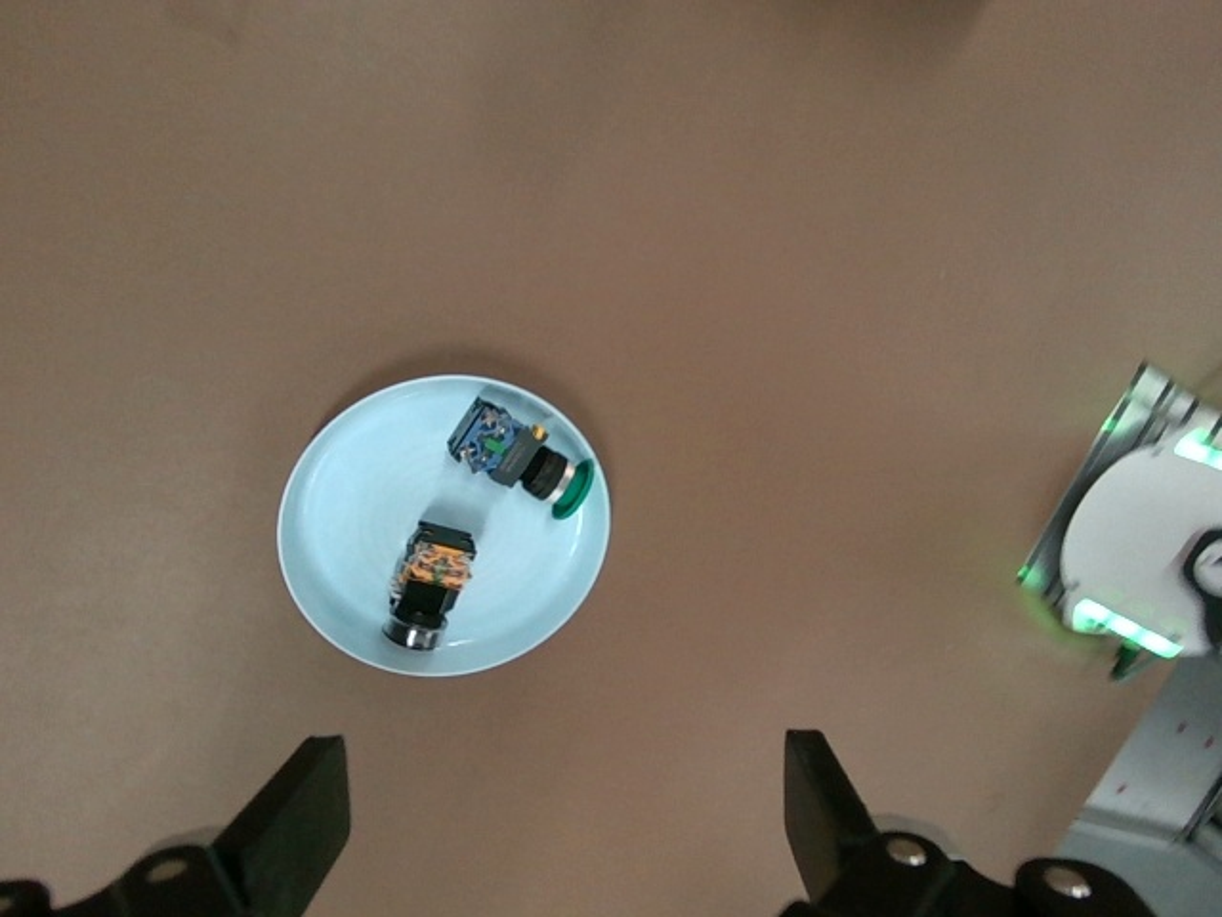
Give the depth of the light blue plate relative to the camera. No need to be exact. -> Close to 415 mm.
